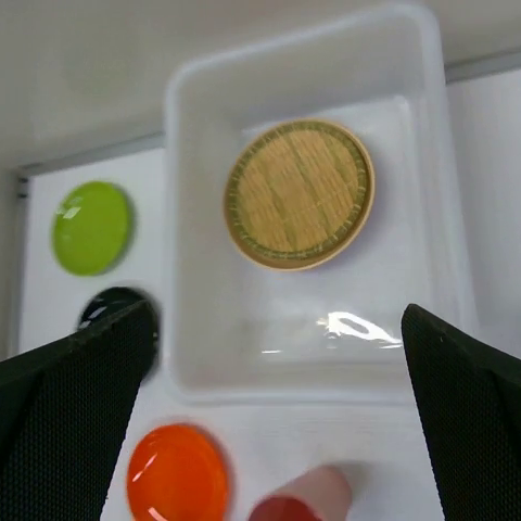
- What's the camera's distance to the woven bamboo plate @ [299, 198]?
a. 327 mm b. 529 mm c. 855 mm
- b
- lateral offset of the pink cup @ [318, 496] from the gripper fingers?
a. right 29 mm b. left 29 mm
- a
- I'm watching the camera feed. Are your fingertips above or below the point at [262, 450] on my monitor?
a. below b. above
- b
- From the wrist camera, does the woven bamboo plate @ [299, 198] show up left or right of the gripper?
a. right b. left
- a
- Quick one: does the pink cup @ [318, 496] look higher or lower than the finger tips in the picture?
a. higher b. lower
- b
